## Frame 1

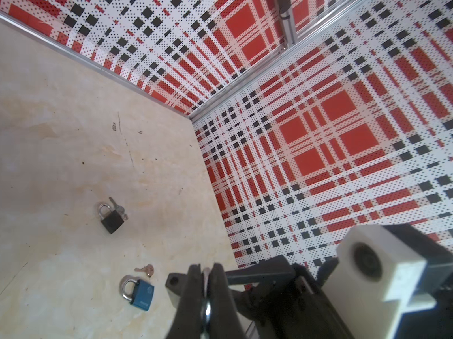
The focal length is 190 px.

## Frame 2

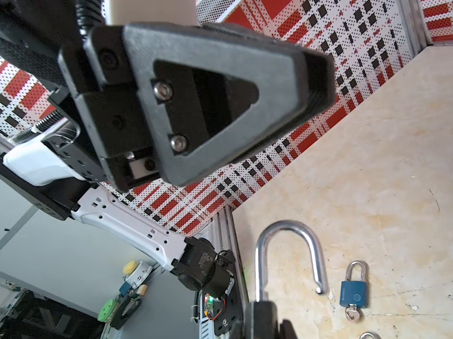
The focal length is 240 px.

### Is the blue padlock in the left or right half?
right

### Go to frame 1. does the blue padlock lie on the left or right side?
left

